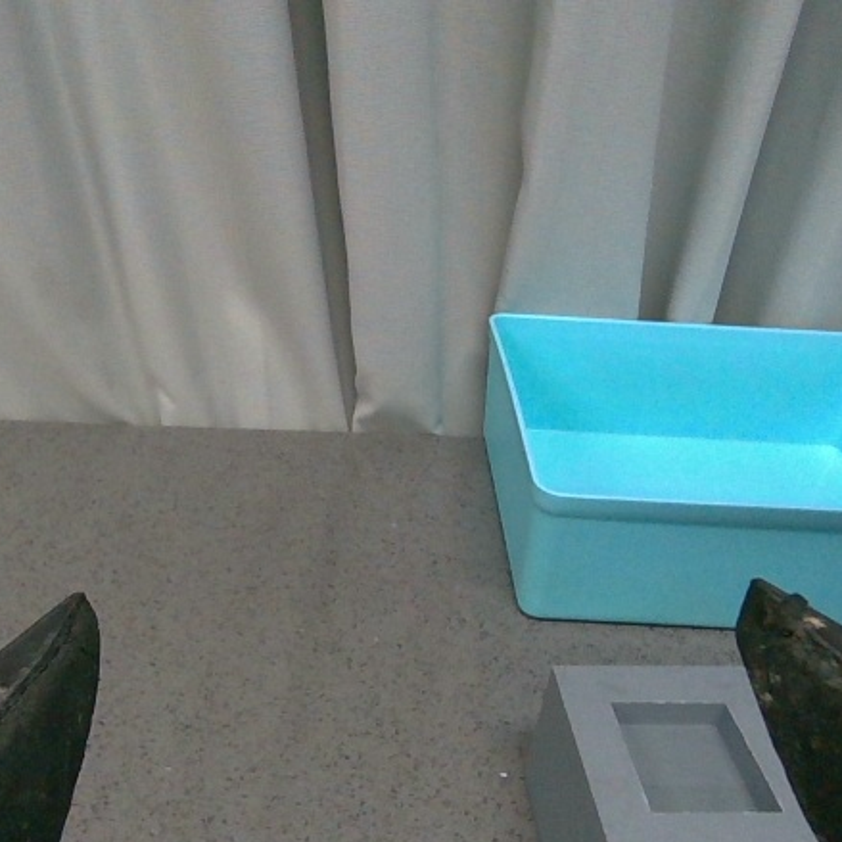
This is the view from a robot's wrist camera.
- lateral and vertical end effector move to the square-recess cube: right: 128 mm, down: 195 mm
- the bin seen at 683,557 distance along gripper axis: 262 mm
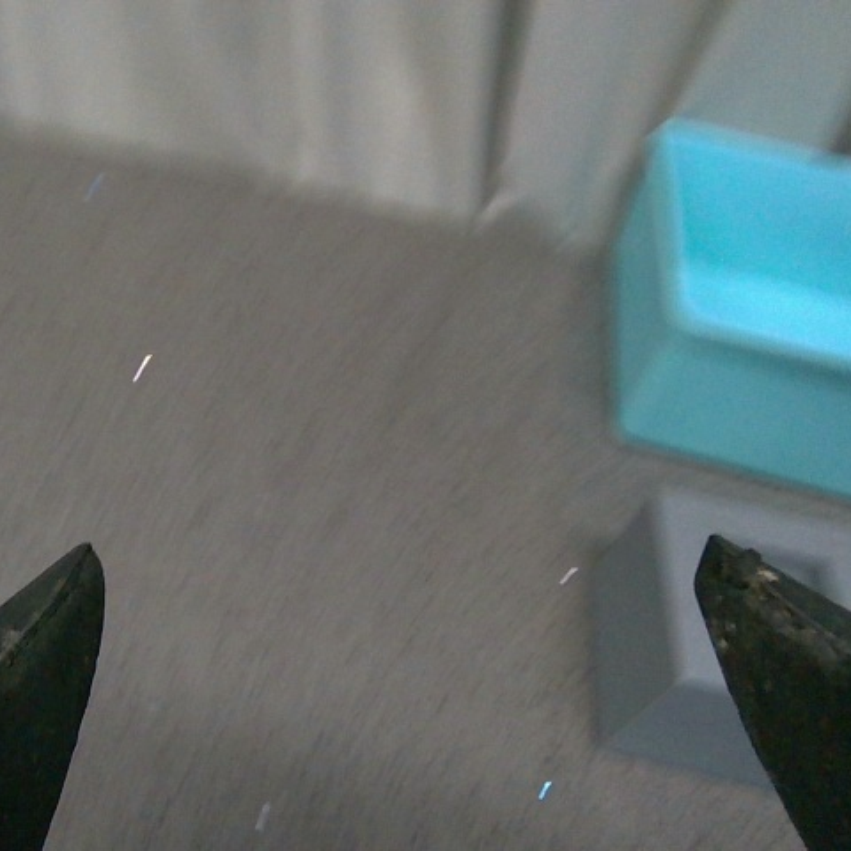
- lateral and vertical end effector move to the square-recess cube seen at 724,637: right: 44 mm, down: 4 mm
